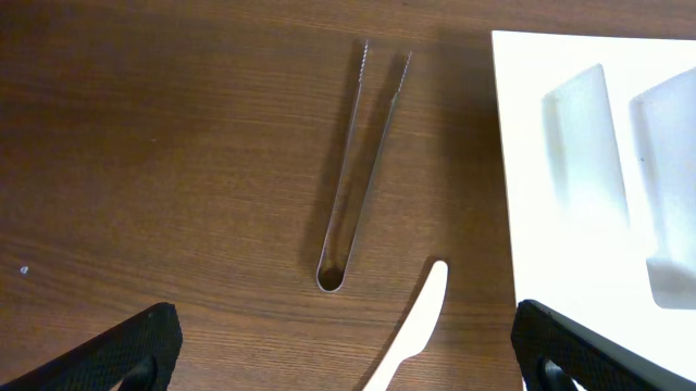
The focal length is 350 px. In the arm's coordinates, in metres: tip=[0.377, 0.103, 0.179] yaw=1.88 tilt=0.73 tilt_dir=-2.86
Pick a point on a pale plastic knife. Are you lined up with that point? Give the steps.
Pale plastic knife: pixel (414, 335)
Going straight down, the gripper lands at: (341, 304)
Offset right in the image ≈ 0.057 m
Offset up in the image ≈ -0.023 m
Image right, in the arm's axes = (cos(yaw), sin(yaw)) = (cos(1.88), sin(1.88)) = (-0.304, 0.953)
Image up, in the arm's axes = (-sin(yaw), cos(yaw)) = (-0.953, -0.304)
Move = offset right × image right + offset up × image up = 0.057 × (-0.304, 0.953) + (-0.023) × (-0.953, -0.304) = (0.005, 0.061) m
New position = tip + move = (0.377, 0.103) + (0.005, 0.061) = (0.382, 0.164) m
Distance to move = √(0.005² + 0.061²) = 0.061 m
Lined up (within 0.02 m)? 0.061 ≥ 0.02, so no
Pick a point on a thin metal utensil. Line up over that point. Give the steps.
Thin metal utensil: pixel (332, 275)
Going straight down, the gripper lands at: (341, 304)
Offset right in the image ≈ -0.008 m
Offset up in the image ≈ 0.022 m
Image right, in the arm's axes = (cos(yaw), sin(yaw)) = (cos(1.88), sin(1.88)) = (-0.304, 0.953)
Image up, in the arm's axes = (-sin(yaw), cos(yaw)) = (-0.953, -0.304)
Move = offset right × image right + offset up × image up = -0.008 × (-0.304, 0.953) + 0.022 × (-0.953, -0.304) = (-0.019, -0.014) m
New position = tip + move = (0.377, 0.103) + (-0.019, -0.014) = (0.358, 0.089) m
Distance to move = √((-0.019)² + (-0.014)²) = 0.024 m
Lined up already (within 0.02 m)? 0.024 ≥ 0.02, so no
